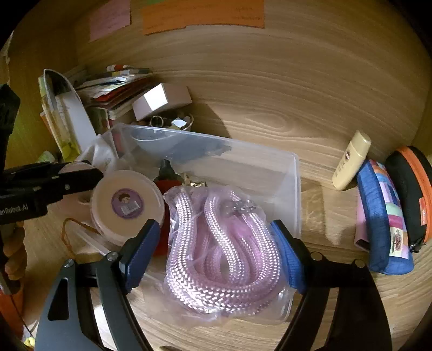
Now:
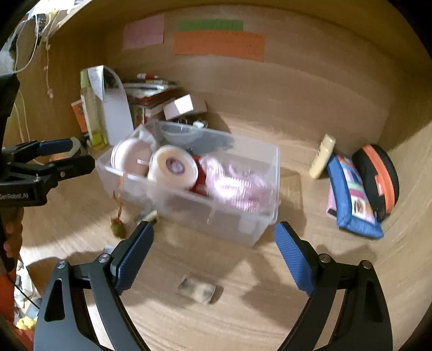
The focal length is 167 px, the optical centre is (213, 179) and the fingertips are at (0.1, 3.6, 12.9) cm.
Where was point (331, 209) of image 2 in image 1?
[361, 240]
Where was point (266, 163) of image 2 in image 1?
[279, 172]
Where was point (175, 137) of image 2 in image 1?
[148, 144]
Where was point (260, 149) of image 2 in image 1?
[268, 157]
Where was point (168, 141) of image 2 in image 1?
[143, 149]
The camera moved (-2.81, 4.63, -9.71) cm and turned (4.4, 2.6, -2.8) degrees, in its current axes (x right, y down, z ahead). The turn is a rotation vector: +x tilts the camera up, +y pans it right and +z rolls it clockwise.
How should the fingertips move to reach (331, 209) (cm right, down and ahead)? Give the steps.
In image 1: (361, 240)
Lens distortion: too large to triangulate
Depth: about 24.3 cm
Right of the camera: about 21.2 cm
Down from the camera: about 5.4 cm
From the fingertips = (right, down, depth) - fingertips = (21.2, 5.4, 24.3) - (0.1, 3.6, 12.9) = (21.1, 1.8, 11.4) cm
Would the fingertips close on that exact spot? no
